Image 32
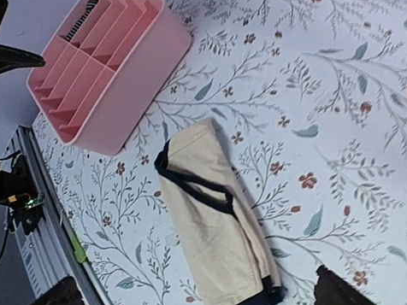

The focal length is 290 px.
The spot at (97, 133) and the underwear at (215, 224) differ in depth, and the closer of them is the underwear at (215, 224).
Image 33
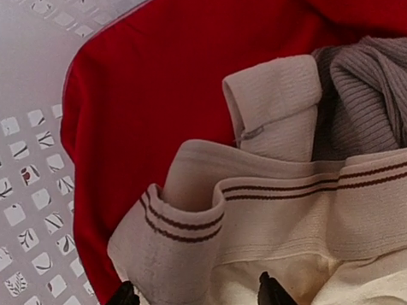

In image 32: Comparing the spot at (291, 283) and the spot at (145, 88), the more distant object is the spot at (145, 88).
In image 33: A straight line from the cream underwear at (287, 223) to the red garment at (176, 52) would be 78 mm long.
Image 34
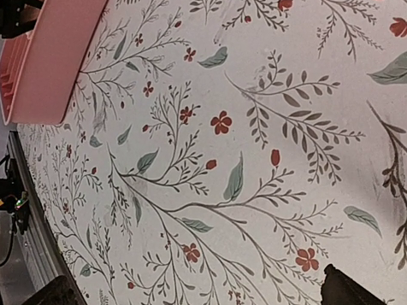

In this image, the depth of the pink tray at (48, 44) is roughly 310 mm.
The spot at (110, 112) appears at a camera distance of 298 mm.
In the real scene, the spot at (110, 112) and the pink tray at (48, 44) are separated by 132 mm, point to point.
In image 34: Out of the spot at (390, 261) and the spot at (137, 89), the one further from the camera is the spot at (137, 89).
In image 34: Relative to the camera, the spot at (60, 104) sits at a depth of 370 mm.
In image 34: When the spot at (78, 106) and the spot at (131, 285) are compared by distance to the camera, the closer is the spot at (131, 285).
